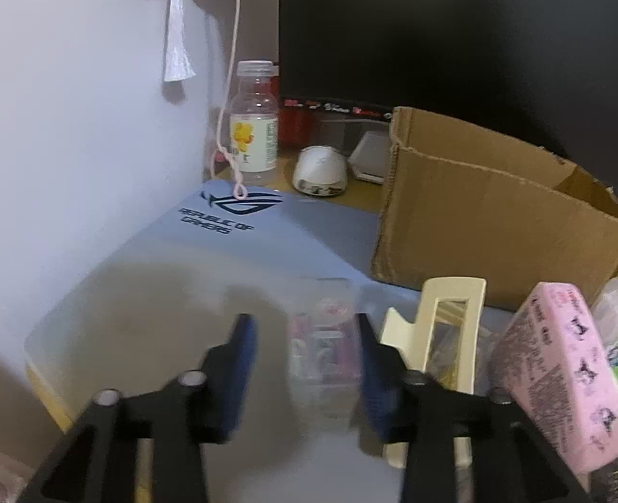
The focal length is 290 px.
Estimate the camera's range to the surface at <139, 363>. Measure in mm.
Somewhere near 149 mm.
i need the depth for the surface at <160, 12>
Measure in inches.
Close to 8 in.
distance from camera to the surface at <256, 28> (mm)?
Depth: 385 mm.
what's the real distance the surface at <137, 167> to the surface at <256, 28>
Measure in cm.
32 cm or so.
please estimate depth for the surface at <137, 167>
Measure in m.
0.27 m.
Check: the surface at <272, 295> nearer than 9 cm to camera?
no
